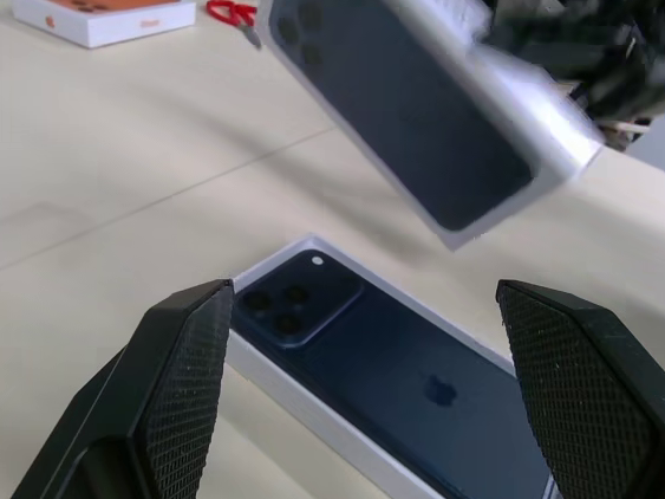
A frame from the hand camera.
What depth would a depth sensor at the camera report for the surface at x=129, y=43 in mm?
508 millimeters

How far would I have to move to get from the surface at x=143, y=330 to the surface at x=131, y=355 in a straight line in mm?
6 millimeters

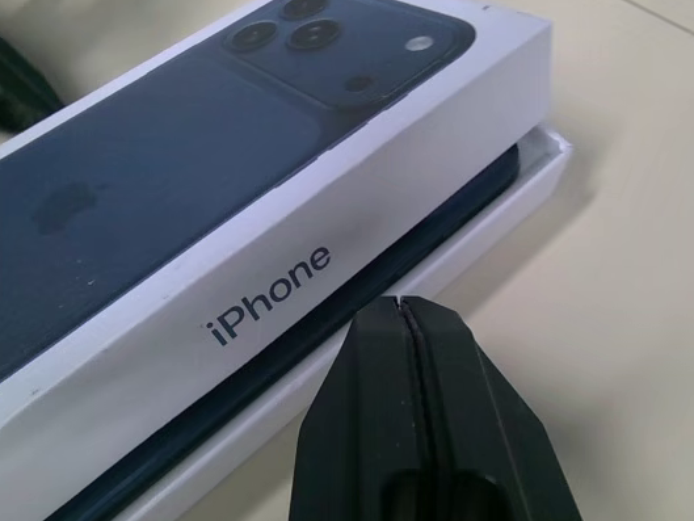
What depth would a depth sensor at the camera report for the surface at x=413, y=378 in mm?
69 millimeters

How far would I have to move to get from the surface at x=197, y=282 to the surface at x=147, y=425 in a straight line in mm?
31 millimeters

